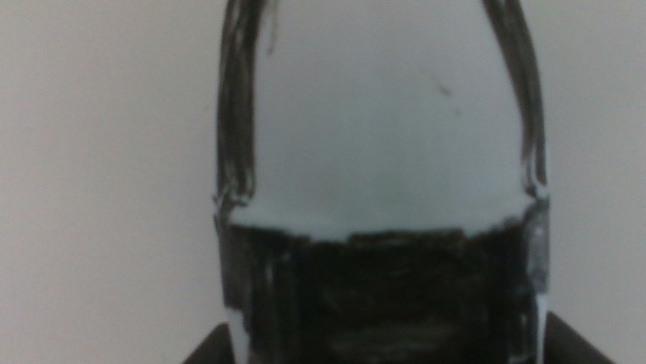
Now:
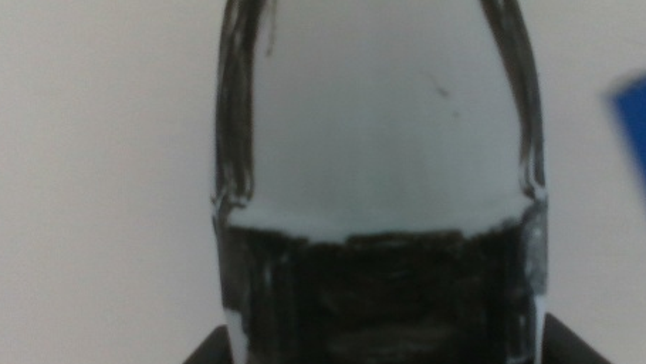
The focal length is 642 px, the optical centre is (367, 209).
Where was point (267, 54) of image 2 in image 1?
moved
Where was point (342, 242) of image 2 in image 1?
moved
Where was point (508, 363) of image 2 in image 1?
on the gripper
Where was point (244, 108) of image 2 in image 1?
on the gripper
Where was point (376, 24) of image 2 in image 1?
moved
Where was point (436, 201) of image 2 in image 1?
moved
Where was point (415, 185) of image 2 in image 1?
moved
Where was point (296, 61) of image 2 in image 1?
moved
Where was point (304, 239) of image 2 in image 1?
moved
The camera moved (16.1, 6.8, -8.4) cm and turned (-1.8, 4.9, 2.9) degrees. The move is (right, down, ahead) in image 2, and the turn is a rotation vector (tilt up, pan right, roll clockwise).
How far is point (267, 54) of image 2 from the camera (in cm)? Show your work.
Same point in image 1: it moved, so can't triangulate
Depth ≈ 8.8 cm
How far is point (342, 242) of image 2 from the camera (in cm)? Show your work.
Same point in image 1: it moved, so can't triangulate
Depth ≈ 8.5 cm
